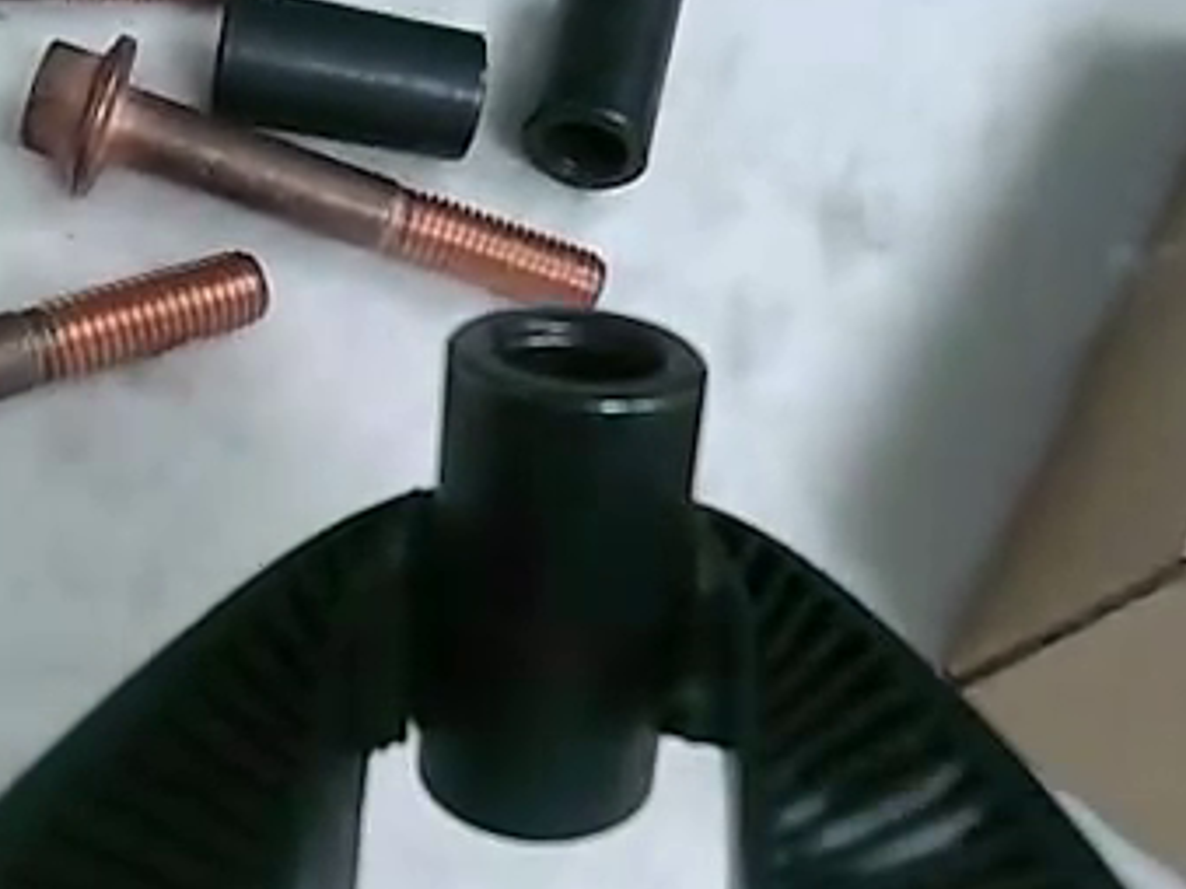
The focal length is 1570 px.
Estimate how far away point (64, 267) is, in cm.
19.0
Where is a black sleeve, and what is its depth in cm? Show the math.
Location: (558, 554)
Edge pixels: (570, 839), (584, 311)
Apparent span = √((584 − 570)² + (839 − 311)²) = 528 px
True span ≈ 4.2 cm
Distance = focal length × true span / apparent span = 1570 × 4.2 / 528 = 12.5 cm
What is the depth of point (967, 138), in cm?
24.5
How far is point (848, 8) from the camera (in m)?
0.25
